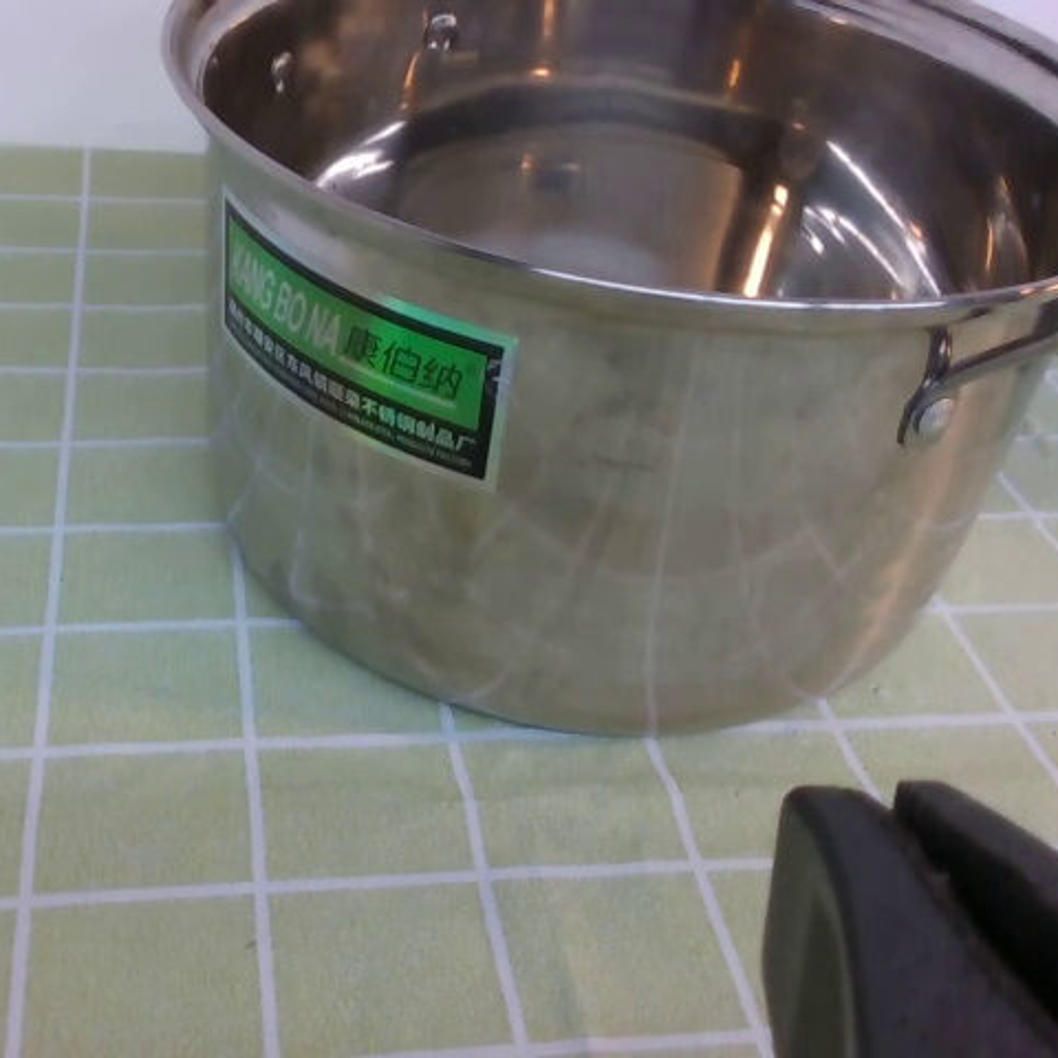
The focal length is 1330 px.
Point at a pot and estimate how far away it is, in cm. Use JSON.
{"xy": [640, 320], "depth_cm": 25.0}
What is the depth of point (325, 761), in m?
0.33
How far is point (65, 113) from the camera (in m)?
0.57
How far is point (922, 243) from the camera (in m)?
0.40
